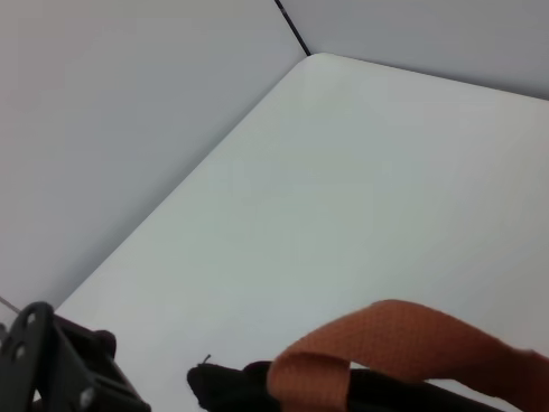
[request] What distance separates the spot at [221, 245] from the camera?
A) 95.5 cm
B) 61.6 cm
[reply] B)
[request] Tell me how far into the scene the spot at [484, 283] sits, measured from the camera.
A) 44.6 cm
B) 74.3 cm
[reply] A)
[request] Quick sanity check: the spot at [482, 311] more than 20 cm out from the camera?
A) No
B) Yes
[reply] B)
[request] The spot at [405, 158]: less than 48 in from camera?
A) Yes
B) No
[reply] A)
